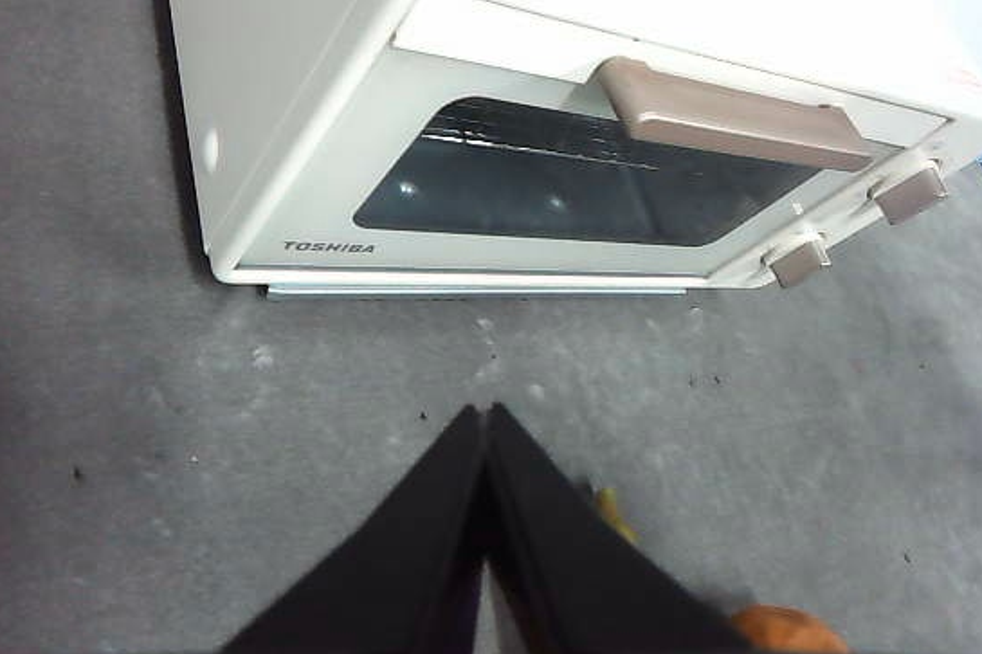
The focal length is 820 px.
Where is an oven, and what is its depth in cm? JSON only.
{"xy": [579, 29], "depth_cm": 24.8}
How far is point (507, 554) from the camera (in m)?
0.10
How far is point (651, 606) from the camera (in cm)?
6.9
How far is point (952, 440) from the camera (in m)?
0.62
